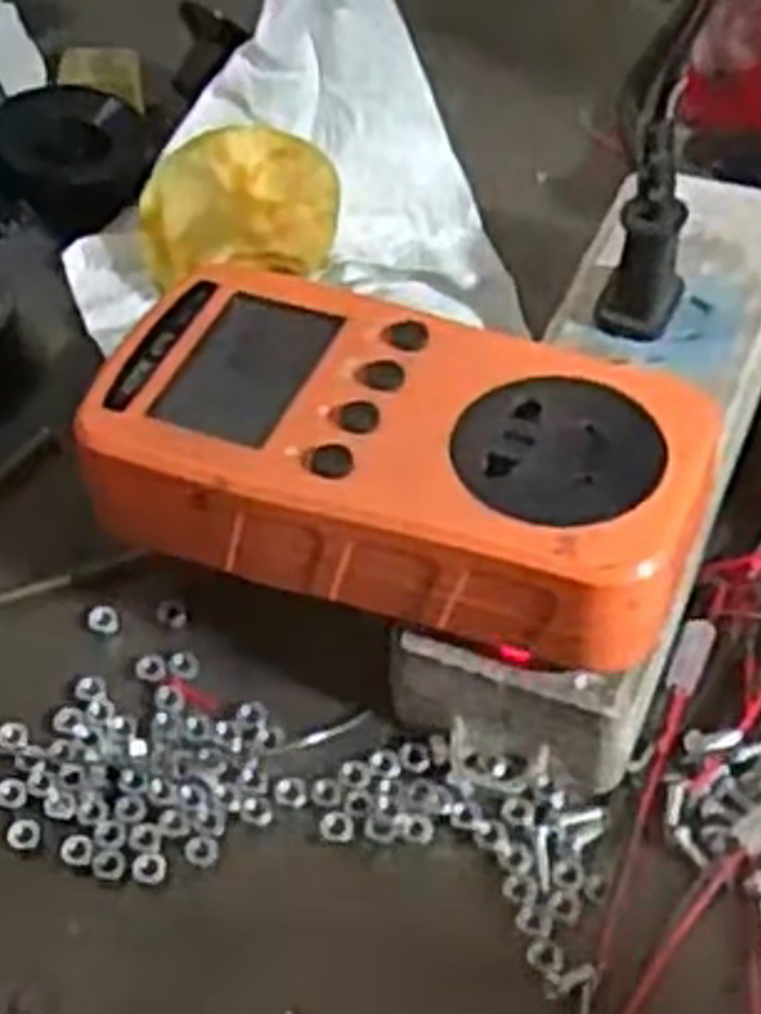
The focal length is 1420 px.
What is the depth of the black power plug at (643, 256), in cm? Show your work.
Endpoints: (672, 165), (624, 338)
Actual span ≈ 4.4 cm
Span in the image = √((672 - 624)² + (338 - 165)²) = 180 px
Depth = focal length · actual span / span in the image = 1420 · 4.4 / 180 = 34.7 cm
